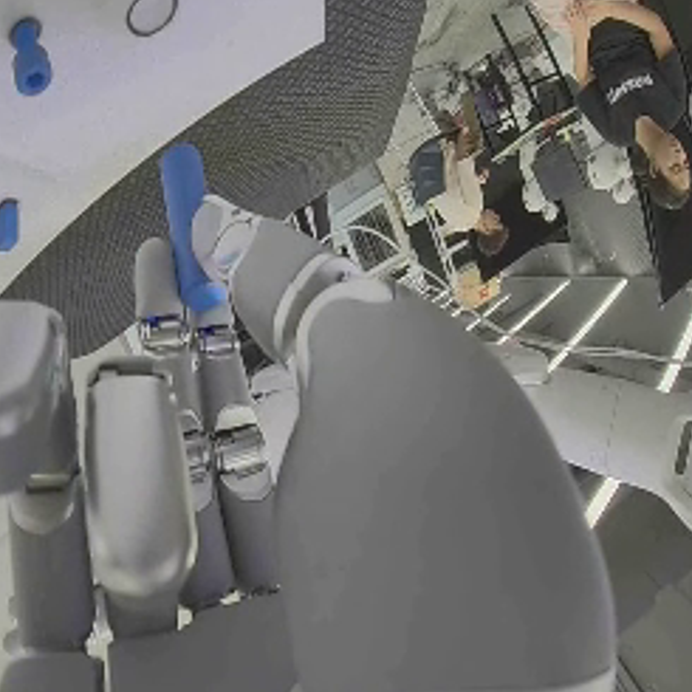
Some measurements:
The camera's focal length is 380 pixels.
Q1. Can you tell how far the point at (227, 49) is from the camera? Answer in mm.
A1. 171 mm

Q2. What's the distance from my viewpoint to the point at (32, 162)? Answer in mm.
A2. 140 mm

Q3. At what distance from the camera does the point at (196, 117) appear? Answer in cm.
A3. 21.0 cm

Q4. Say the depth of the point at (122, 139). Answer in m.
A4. 0.181 m

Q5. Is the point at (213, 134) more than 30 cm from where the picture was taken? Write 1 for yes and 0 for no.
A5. 0

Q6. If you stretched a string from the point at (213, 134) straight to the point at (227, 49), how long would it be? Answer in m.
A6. 0.084 m

